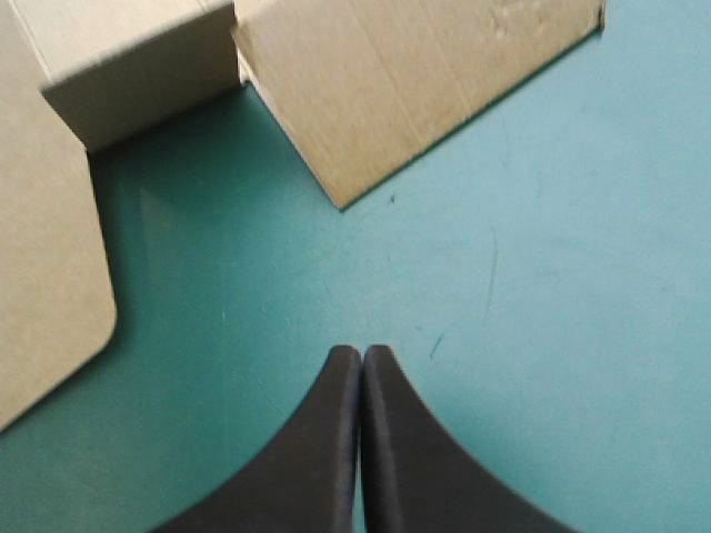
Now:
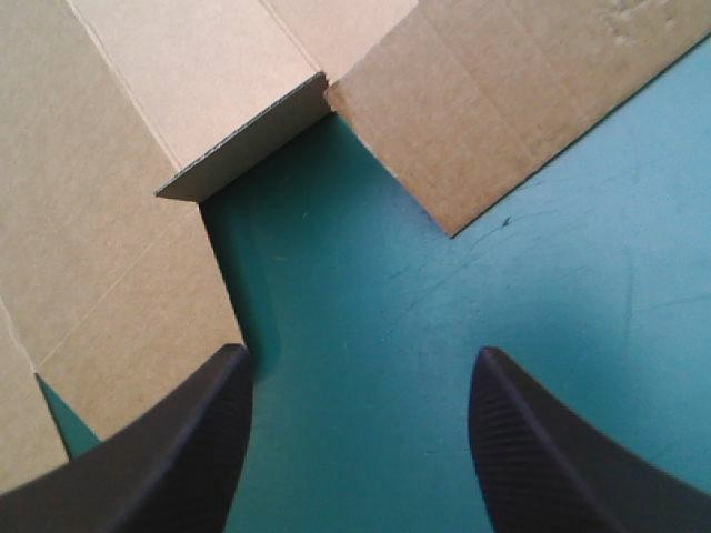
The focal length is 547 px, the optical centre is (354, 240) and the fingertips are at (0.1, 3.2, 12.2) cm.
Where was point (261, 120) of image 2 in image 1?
[167, 38]
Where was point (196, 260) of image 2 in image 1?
[75, 215]
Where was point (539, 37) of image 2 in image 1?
[432, 16]
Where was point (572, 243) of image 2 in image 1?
[448, 220]
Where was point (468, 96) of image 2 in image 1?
[366, 62]
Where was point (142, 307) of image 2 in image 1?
[5, 262]
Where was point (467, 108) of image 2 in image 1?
[365, 74]
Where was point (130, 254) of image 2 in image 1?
[4, 207]
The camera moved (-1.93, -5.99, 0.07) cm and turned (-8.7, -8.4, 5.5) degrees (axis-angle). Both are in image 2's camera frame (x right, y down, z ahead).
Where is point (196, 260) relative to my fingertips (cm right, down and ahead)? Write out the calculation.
Match in image 1: (75, 215)
Lens distortion: small
With the camera's turn undone = (75, 215) rotated by (8.7, 8.4, -5.5) degrees = (162, 157)
Disparity in y = 157 - 260 = -103 px
Pixels from centre = 157 - 240 = -83 px
Depth = (focal length · move down - pixels from centre · move ahead) / disparity = (547 · (-5.99) - (-83) · 0.07) / (-103) = (-3276.53 - (-5.81)) / (-103) = -3270.72 / (-103) = 31.8 cm
Right of the camera = (x - centre x) · depth / focal length = (196 - 354) · 31.8 / 547 = -9.2 cm
Down from the camera = (y - centre y) · depth / focal length = (260 - 240) · 31.8 / 547 = 1.2 cm
From the fingertips = (right, down, depth) - fingertips = (-9.2, 1.2, 31.8) - (0.1, 3.2, 12.2) = (-9.3, -2.0, 19.6) cm
Between the fingers? no
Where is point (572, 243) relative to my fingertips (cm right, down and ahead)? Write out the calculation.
Match in image 1: (448, 220)
Lens distortion: small
With the camera's turn undone = (448, 220) rotated by (8.7, 8.4, -5.5) degrees = (529, 120)
Disparity in y = 120 - 243 = -123 px
Pixels from centre = 120 - 240 = -120 px
Depth = (focal length · move down - pixels from centre · move ahead) / disparity = (547 · (-5.99) - (-120) · 0.07) / (-123) = (-3276.53 - (-8.4)) / (-123) = -3268.13 / (-123) = 26.6 cm
Right of the camera = (x - centre x) · depth / focal length = (572 - 354) · 26.6 / 547 = 10.6 cm
Down from the camera = (y - centre y) · depth / focal length = (243 - 240) · 26.6 / 547 = 0.1 cm
From the fingertips = (right, down, depth) - fingertips = (10.6, 0.1, 26.6) - (0.1, 3.2, 12.2) = (10.5, -3.1, 14.4) cm
Between the fingers? no
